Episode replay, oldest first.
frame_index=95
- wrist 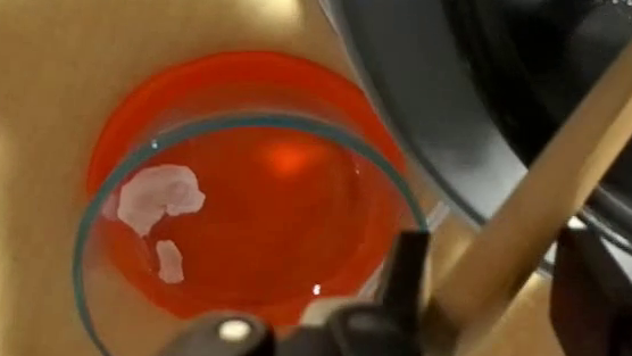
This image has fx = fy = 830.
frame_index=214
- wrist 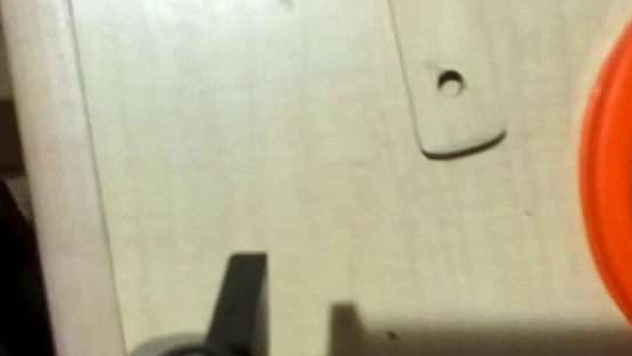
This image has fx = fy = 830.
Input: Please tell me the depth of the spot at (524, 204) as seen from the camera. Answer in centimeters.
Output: Close to 27.4 cm.
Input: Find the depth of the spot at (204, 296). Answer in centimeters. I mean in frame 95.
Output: It's about 44.4 cm away.
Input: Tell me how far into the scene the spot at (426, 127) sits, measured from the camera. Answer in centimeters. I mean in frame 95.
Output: Depth: 18.6 cm.
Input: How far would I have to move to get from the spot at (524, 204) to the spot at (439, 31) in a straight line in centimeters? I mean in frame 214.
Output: ~6.3 cm
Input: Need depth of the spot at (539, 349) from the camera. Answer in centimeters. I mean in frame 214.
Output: Maybe 27.8 cm.
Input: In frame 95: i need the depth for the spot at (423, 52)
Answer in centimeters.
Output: 17.5 cm.
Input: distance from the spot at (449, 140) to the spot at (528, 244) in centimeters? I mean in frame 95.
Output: About 4.6 cm apart.
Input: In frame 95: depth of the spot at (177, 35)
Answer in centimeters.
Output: 39.6 cm.
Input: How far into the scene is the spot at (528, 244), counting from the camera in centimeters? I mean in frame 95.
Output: About 14.7 cm.
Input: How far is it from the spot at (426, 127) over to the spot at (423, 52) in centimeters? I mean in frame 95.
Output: I'd say 1.9 cm.
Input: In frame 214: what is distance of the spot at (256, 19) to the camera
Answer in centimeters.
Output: Approximately 26.8 cm.
